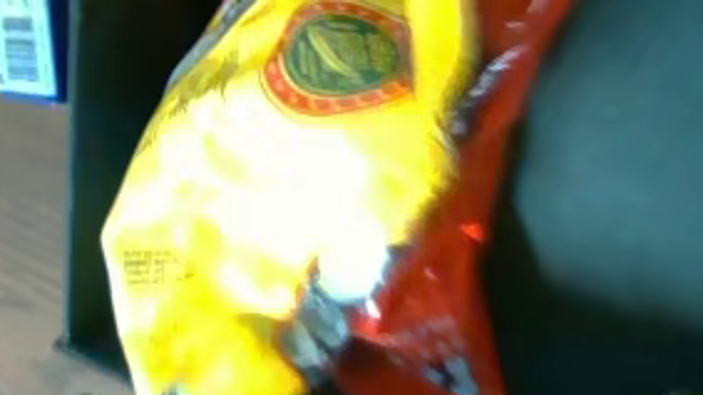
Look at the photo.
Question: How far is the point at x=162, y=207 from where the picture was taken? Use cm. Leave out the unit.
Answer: 18.7

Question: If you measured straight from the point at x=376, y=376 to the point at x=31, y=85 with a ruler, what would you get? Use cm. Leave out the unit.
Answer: 17.5

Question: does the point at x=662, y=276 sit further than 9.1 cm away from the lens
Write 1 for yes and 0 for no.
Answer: 1

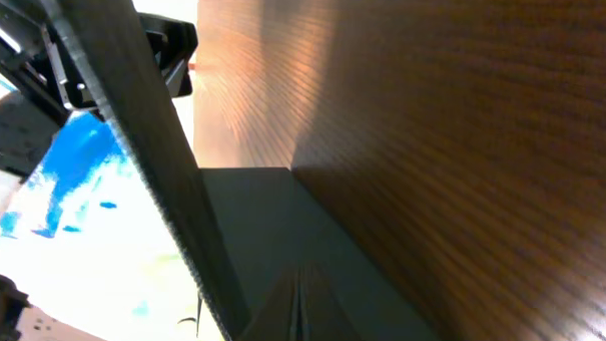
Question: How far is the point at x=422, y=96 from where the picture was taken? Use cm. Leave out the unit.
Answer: 15.0

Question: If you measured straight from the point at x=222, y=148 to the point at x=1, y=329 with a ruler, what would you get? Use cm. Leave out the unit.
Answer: 35.5

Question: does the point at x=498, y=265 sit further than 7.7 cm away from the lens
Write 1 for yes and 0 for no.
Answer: 1

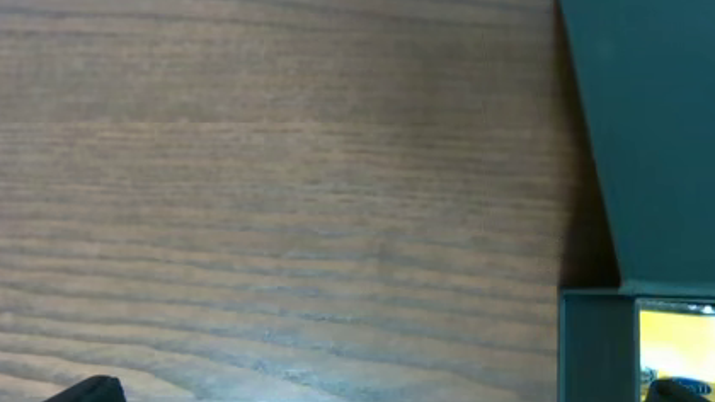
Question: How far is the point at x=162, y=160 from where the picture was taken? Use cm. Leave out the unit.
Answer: 29.4

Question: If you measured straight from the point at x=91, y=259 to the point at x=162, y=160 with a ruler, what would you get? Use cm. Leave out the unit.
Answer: 6.3

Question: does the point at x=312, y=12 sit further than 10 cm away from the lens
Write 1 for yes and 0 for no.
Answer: 1

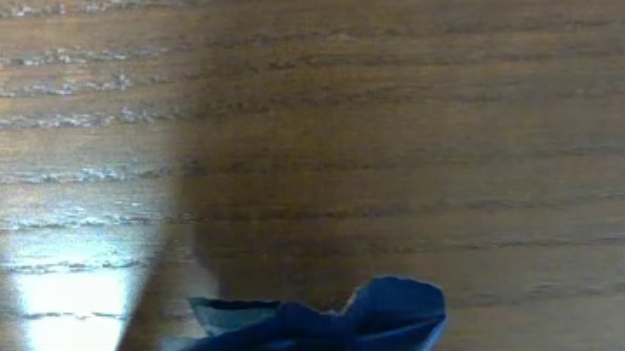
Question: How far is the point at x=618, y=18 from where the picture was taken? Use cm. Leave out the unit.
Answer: 8.7

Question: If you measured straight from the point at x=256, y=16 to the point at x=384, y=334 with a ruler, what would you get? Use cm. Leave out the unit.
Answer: 4.9

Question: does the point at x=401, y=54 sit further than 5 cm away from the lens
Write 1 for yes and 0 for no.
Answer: 1

